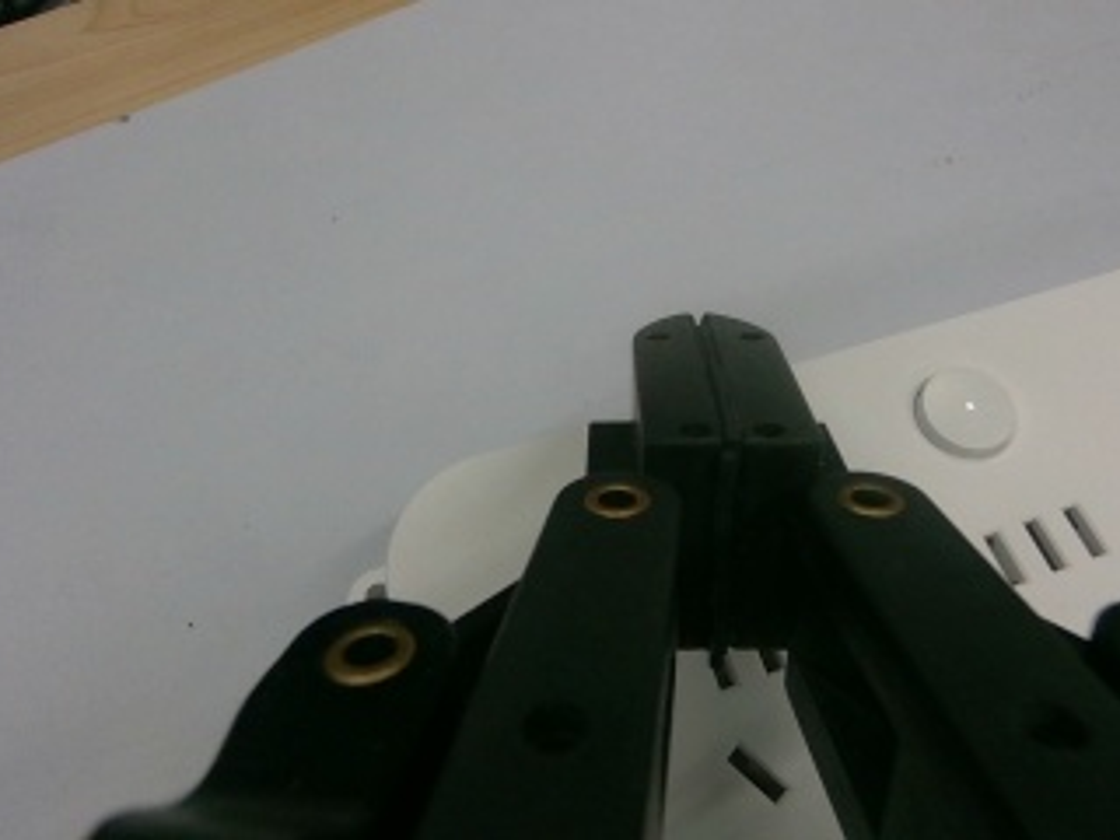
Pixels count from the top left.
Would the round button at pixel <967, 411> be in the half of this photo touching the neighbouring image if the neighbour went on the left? No.
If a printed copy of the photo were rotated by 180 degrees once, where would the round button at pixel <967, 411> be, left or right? Left.
